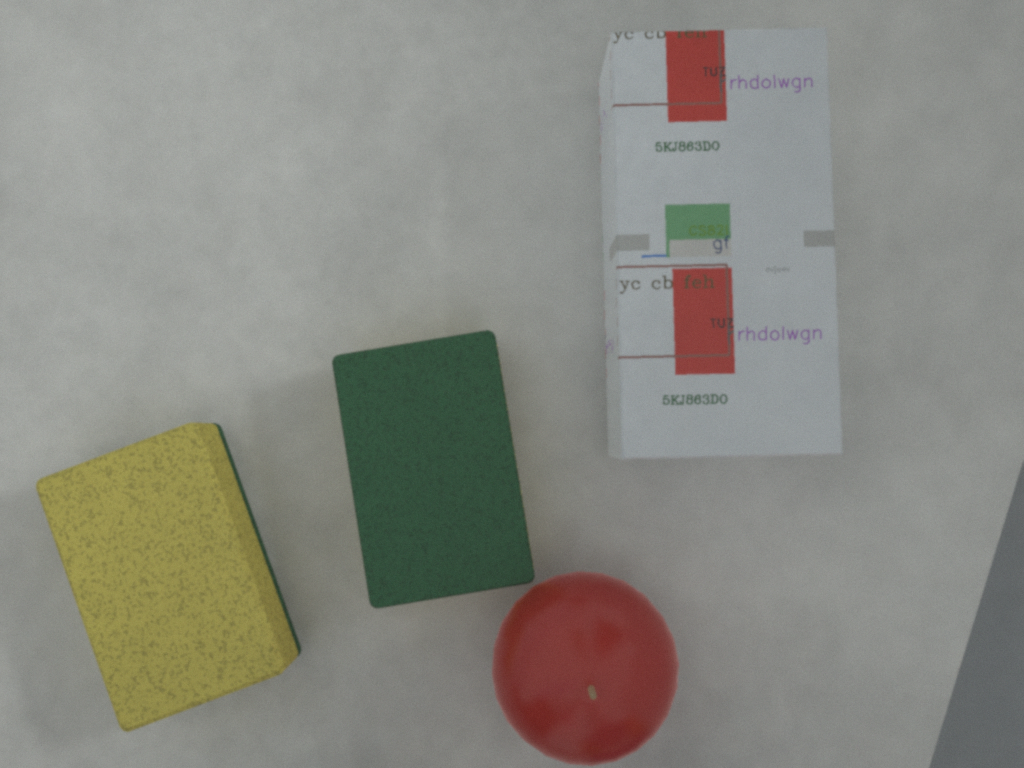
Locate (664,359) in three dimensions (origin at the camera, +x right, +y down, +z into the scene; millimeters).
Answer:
(60, -10, 384)

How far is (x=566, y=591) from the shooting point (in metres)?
0.39

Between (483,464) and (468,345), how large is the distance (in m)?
0.05

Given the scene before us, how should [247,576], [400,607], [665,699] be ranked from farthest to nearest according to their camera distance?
[400,607] → [247,576] → [665,699]

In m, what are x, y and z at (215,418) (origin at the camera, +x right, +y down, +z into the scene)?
(-0.134, 0.016, 0.443)

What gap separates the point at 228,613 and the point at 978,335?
13.75 inches

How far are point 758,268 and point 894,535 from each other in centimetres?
14.5

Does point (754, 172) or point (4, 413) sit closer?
point (754, 172)

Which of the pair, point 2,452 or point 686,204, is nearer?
point 686,204

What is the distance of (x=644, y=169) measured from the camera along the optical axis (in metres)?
0.39

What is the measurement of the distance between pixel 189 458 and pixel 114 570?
5.5 centimetres

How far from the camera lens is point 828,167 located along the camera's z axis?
0.39 metres

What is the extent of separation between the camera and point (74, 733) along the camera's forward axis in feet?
1.43

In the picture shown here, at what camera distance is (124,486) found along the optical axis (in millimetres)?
406

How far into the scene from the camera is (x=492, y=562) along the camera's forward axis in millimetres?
405

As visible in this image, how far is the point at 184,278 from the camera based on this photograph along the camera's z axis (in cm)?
44.6

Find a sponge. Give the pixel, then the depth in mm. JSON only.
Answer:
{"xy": [169, 573], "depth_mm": 405}

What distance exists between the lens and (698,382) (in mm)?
383
